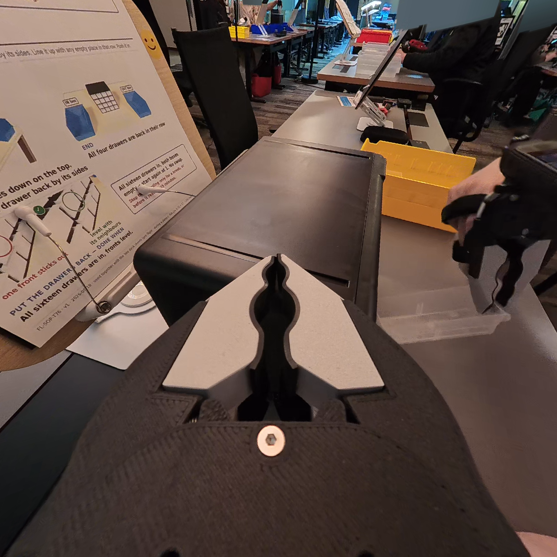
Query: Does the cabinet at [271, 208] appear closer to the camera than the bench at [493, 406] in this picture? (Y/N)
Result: Y
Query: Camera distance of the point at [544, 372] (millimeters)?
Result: 338 mm
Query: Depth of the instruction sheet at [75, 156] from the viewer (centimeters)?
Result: 20.5 cm
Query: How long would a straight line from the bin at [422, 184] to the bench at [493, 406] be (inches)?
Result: 16.4 in
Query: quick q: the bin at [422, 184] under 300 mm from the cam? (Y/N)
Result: N
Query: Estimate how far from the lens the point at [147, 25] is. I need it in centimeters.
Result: 26.9 cm
